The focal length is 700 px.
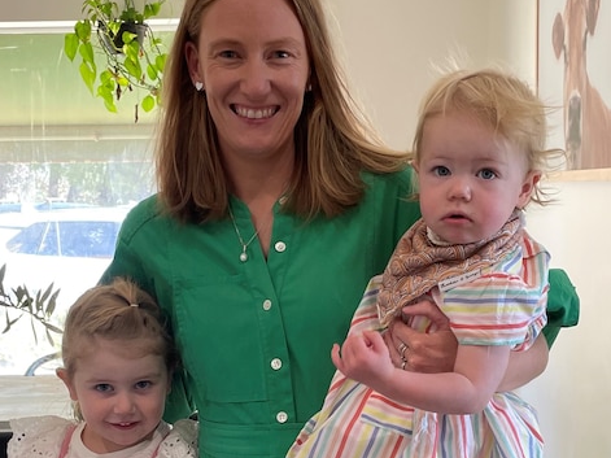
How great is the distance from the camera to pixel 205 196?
1145 mm

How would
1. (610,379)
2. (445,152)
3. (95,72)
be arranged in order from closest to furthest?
(445,152) → (610,379) → (95,72)

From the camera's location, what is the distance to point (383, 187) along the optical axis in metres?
1.15

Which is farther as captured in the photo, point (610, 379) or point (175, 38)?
point (610, 379)

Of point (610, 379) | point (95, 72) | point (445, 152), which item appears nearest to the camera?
point (445, 152)

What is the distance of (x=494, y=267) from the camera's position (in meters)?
0.95

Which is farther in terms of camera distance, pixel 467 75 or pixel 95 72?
pixel 95 72

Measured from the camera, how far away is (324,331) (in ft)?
3.60

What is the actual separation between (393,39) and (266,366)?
2.63 metres

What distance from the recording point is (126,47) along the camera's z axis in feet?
10.5

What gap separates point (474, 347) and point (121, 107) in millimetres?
3080

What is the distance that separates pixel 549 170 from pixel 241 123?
46cm

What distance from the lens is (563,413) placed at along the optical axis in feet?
7.31

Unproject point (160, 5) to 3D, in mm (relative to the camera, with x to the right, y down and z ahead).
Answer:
(-687, -1053, 3256)

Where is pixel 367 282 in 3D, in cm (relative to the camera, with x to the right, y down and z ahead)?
(10, 8, 112)

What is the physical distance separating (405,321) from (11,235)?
10.5ft

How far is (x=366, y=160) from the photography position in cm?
116

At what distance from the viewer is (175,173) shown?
117 centimetres

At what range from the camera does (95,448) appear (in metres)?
1.20

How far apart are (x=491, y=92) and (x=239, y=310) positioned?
0.49m

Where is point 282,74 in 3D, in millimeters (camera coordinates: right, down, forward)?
(-36, -236, 1068)

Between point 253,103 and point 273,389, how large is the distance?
0.44m

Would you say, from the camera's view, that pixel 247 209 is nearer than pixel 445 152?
No
